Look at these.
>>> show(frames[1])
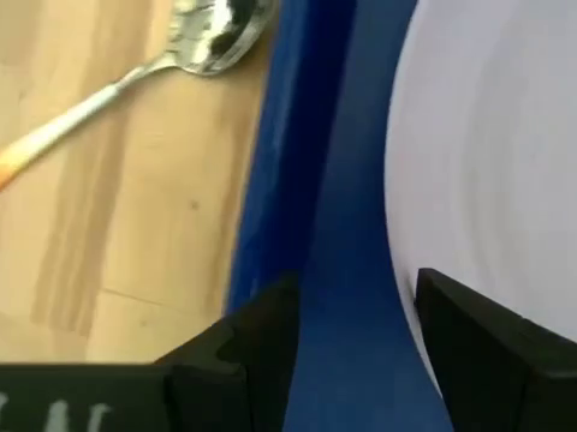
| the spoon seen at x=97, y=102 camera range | 0.160 m |
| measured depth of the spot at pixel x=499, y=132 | 0.120 m |
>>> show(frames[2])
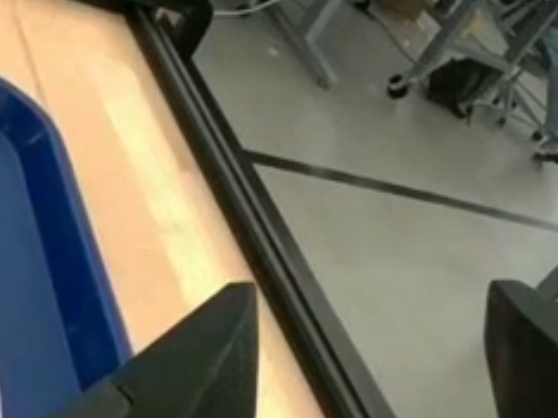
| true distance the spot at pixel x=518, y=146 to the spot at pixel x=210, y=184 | 4.058 m |
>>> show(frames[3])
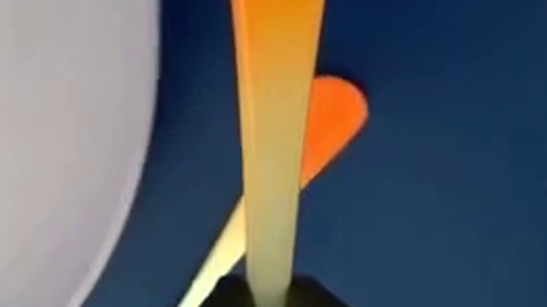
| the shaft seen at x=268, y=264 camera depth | 0.097 m |
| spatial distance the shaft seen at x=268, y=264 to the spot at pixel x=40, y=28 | 0.095 m |
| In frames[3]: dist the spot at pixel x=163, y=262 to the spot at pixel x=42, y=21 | 0.076 m |
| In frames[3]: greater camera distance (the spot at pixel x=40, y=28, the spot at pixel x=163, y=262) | the spot at pixel x=163, y=262 |
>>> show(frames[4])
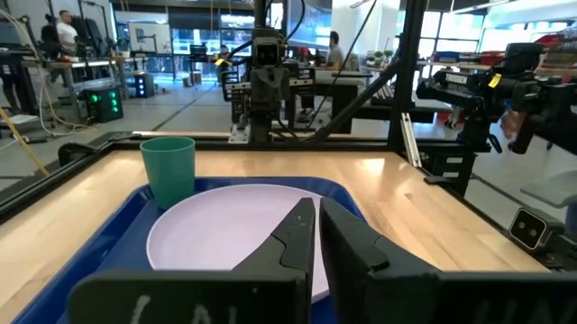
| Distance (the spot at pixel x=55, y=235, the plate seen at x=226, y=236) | 0.231 m |
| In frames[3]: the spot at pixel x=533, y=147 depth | 0.177 m |
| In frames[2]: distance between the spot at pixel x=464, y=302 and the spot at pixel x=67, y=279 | 2.315 m |
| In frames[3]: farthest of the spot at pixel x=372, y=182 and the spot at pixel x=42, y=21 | the spot at pixel x=372, y=182 |
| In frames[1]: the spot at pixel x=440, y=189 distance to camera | 0.120 m |
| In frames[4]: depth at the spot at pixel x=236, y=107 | 0.768 m |
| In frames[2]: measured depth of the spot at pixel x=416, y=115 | 3.778 m |
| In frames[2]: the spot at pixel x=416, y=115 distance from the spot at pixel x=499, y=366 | 3.769 m |
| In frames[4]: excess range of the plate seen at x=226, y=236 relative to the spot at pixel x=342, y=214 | 0.298 m |
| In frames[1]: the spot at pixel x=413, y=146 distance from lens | 0.118 m |
